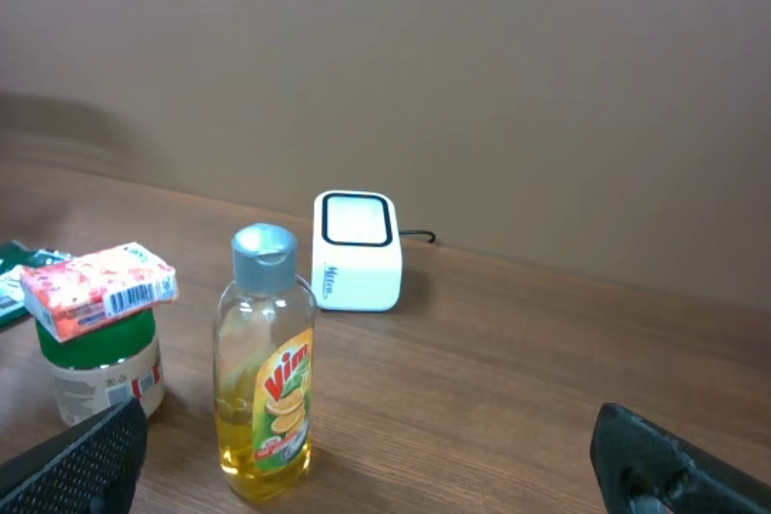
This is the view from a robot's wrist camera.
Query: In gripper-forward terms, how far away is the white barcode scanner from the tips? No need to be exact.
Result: About 334mm along the axis.
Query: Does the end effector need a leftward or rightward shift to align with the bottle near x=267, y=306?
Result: Left.
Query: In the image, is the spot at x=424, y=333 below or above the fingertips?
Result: The spot at x=424, y=333 appears above the fingertips in the image.
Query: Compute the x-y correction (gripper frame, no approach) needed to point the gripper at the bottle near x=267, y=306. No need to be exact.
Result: Shift 51mm to the left and 46mm down.
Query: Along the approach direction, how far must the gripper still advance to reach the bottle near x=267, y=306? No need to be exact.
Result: Approximately 124mm.
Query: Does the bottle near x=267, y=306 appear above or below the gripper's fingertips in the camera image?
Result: In the camera image, the bottle near x=267, y=306 is above the gripper's fingertips.
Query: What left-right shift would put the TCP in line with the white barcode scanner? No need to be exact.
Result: Approximately 15mm to the left.
